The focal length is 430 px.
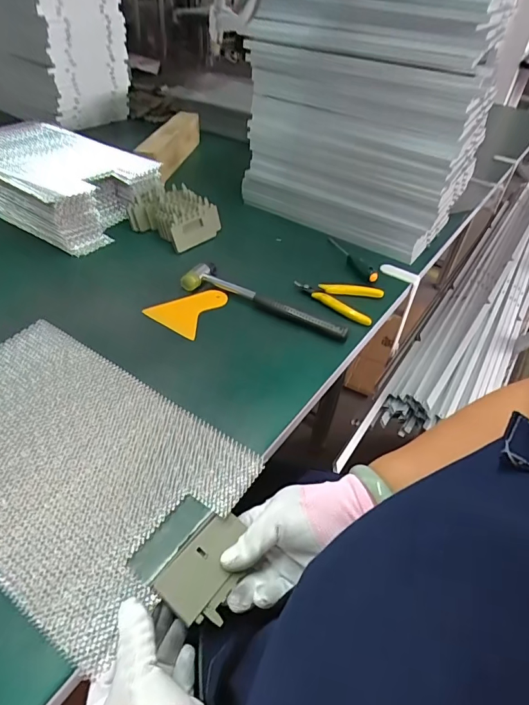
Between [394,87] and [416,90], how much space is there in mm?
27

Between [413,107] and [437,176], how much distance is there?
9.5 cm

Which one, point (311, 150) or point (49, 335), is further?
point (311, 150)

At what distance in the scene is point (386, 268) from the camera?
66.2 centimetres

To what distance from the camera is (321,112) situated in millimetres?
648

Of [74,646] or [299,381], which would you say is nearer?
[74,646]

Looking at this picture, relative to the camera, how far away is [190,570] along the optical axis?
339 mm

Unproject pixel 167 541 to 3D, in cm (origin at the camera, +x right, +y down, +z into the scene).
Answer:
(-8.0, 15.6, 35.1)

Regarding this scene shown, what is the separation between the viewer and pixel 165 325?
0.540m

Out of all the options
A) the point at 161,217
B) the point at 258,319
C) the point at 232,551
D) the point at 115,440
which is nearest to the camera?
the point at 232,551

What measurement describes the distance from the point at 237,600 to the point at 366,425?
35.8 cm

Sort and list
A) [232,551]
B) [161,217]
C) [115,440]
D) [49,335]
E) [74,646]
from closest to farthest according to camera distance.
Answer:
1. [74,646]
2. [232,551]
3. [115,440]
4. [49,335]
5. [161,217]

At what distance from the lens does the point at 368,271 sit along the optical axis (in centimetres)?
62.6

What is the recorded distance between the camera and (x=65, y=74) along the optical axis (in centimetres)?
94.1

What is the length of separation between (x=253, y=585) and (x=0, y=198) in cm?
67.9

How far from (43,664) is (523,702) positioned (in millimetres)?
296

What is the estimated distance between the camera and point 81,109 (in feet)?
3.263

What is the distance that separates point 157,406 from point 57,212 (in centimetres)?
34.8

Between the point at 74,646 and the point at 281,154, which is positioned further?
the point at 281,154

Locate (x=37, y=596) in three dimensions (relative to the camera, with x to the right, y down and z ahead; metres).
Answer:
(-0.166, 0.179, 0.312)

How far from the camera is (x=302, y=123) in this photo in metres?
0.685

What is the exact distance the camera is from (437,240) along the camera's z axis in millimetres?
763

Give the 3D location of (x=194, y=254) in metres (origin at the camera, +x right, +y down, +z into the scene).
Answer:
(-0.110, -0.154, 0.670)
